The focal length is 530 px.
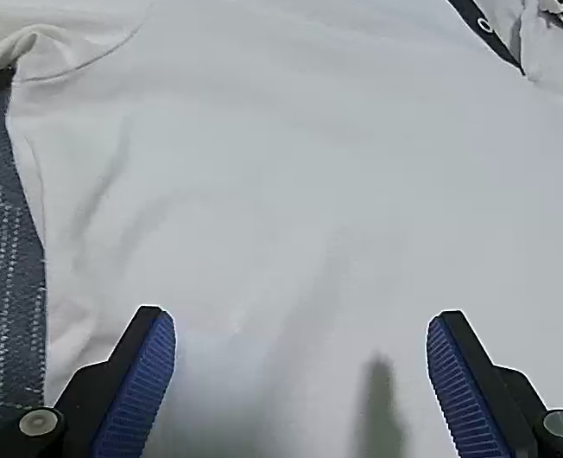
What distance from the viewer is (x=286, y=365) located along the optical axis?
14.0cm

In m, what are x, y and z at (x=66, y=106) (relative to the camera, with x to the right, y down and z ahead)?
(-0.063, -0.034, 0.143)

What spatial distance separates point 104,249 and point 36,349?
32 millimetres

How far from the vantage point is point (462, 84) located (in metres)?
0.242

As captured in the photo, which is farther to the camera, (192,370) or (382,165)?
(382,165)

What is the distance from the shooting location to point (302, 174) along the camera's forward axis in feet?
0.565

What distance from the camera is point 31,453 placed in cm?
6.8

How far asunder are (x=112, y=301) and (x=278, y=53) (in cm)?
11.4

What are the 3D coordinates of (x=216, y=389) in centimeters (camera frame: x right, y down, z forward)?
(-1.6, 4.0, 13.0)

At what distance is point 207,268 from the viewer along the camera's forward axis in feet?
0.471

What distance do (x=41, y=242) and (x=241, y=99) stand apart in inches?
3.22

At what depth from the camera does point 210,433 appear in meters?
0.124

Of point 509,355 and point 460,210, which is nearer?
point 509,355

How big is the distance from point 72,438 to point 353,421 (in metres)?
0.086

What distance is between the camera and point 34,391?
0.113m

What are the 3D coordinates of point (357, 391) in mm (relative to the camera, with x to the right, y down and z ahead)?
(21, 46, 145)

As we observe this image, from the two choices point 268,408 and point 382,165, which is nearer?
point 268,408

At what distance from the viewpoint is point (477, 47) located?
10.70 inches

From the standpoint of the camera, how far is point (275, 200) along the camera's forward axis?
16.3 cm

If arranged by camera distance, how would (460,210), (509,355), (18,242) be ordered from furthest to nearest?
1. (460,210)
2. (509,355)
3. (18,242)

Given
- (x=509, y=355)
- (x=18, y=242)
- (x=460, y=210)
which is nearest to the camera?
(x=18, y=242)

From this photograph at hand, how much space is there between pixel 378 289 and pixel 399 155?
0.194 feet

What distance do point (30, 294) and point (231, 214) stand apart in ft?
0.201
